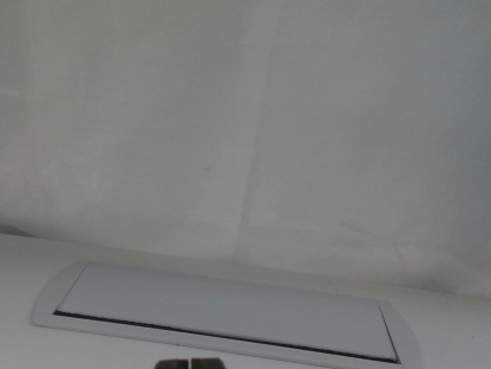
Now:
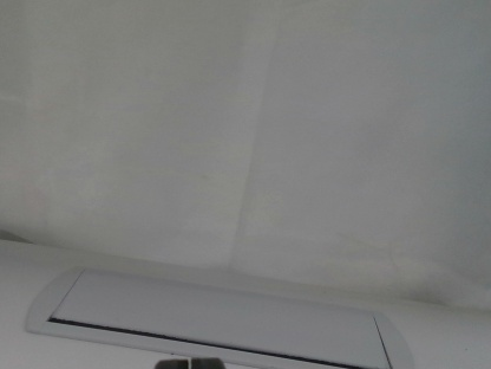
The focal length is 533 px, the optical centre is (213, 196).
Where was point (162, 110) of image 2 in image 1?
[163, 102]
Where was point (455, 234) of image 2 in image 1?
[459, 222]
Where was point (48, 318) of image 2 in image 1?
[54, 311]
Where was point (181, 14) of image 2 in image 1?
[180, 5]
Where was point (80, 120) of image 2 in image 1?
[82, 113]
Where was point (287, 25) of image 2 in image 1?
[288, 13]
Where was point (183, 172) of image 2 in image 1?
[186, 163]
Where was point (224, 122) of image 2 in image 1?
[226, 113]
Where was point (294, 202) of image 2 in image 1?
[297, 192]
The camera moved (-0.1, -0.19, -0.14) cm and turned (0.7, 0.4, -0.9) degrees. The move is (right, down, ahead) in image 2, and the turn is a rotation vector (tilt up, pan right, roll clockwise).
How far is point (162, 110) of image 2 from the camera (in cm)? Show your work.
Match in image 1: (163, 102)
Lens distortion: small
With the camera's turn undone = (163, 102) rotated by (-0.7, -0.4, 0.9) degrees = (161, 108)
Parallax in y = 108 - 110 = -2 px, too small to triangulate
Depth by eye ~ 52.0 cm
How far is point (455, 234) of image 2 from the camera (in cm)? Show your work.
Match in image 1: (459, 222)
Lens distortion: small
With the camera's turn undone = (459, 222) rotated by (-0.7, -0.4, 0.9) degrees = (454, 232)
Parallax in y = 232 - 234 = -2 px, too small to triangulate
Depth by eye ~ 54.0 cm
